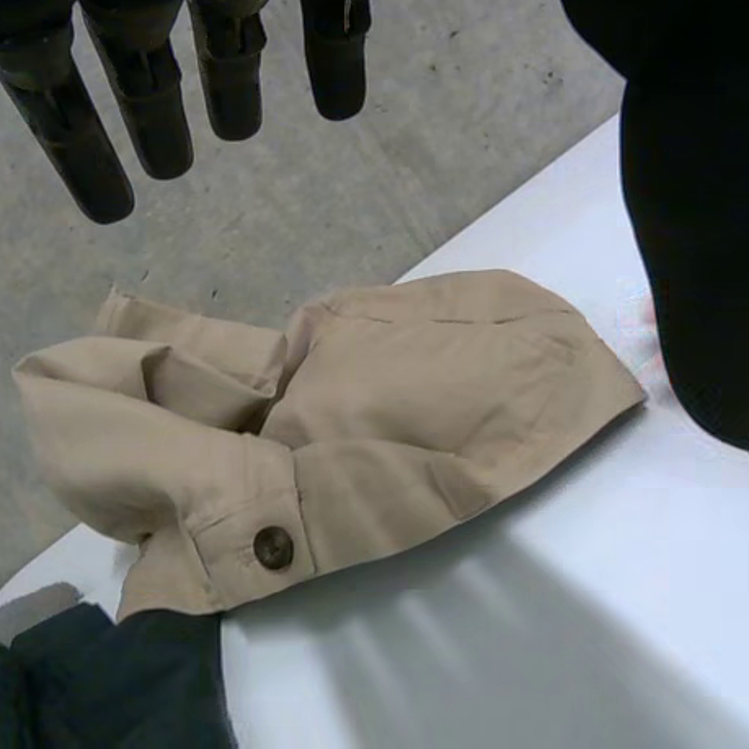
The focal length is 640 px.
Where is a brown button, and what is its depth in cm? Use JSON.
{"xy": [271, 547], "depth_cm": 26.9}
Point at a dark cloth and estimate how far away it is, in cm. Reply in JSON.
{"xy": [80, 691], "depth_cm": 28.9}
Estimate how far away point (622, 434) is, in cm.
27.5
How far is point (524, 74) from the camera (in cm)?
66.6
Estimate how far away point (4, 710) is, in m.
0.249
